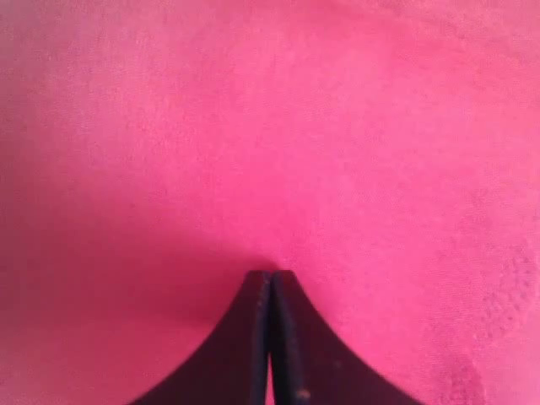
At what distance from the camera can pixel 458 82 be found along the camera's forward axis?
10.7cm

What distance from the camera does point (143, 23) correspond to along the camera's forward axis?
111mm

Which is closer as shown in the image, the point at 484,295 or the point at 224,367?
the point at 224,367

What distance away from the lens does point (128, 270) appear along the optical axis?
118 millimetres

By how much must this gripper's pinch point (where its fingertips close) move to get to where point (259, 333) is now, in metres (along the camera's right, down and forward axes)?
(-0.001, -0.002, -0.037)

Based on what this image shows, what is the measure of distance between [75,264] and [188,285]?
0.033 m

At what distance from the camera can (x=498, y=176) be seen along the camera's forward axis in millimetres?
108

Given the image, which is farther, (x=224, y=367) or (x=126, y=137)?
(x=126, y=137)

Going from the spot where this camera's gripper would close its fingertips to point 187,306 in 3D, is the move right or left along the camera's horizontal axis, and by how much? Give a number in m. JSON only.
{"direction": "left", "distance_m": 0.022}

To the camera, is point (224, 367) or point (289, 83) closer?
point (224, 367)

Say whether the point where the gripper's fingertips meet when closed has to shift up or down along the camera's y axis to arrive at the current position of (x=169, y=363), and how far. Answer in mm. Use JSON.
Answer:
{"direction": "down", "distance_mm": 19}

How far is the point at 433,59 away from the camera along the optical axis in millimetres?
106

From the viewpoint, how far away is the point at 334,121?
11.0 centimetres

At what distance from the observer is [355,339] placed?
0.115 metres

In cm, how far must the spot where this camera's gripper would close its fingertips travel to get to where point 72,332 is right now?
5.7

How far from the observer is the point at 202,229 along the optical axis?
11.5 centimetres

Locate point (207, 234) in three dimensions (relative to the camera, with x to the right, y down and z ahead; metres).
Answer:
(-0.017, 0.013, 0.115)

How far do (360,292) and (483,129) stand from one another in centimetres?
5.3

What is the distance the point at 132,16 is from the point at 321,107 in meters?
0.056

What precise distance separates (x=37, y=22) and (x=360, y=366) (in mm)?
116

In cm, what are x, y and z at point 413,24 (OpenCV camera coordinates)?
(3.7, -4.1, 10.6)

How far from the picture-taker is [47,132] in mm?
116

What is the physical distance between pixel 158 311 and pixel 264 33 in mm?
82

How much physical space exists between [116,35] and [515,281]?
0.407 ft

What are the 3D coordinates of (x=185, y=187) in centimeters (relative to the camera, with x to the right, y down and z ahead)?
(-2.3, 0.0, 11.4)
